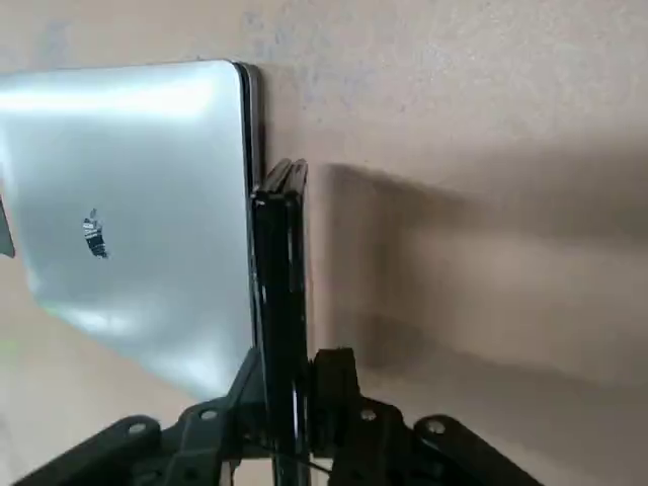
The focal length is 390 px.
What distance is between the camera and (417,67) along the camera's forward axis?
0.140 meters

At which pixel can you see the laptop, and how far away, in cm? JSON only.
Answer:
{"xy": [153, 214], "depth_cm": 23.2}

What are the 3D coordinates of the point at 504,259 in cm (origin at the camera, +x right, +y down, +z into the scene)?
(6.4, 0.5, 14.1)

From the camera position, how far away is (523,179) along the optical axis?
0.131 m

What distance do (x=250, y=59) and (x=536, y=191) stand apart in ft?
0.439

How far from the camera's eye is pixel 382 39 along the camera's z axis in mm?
144

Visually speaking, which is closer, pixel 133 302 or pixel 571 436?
pixel 571 436

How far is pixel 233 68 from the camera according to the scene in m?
0.169

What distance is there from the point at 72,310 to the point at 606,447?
0.382 m

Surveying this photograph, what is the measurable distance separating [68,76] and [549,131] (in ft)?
0.896

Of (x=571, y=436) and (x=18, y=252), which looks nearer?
(x=571, y=436)

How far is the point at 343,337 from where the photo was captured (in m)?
0.191

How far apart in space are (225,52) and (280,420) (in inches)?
6.47

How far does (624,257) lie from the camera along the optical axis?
0.122 metres

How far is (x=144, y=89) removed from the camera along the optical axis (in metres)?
0.206

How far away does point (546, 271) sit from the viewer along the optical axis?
135 mm

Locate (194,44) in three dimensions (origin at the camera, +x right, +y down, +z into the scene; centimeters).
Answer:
(-6.6, -10.1, 19.4)

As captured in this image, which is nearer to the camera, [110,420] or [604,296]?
[604,296]
